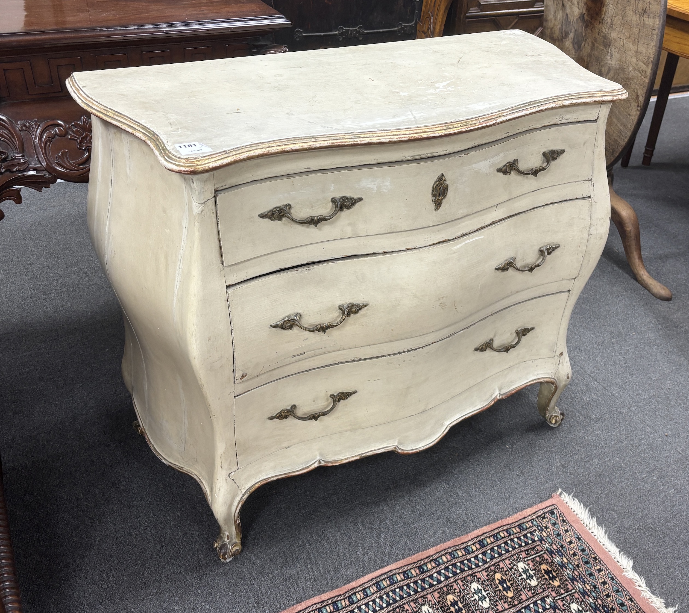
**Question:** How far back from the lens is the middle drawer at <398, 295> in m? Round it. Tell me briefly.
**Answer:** About 1.7 m from the camera.

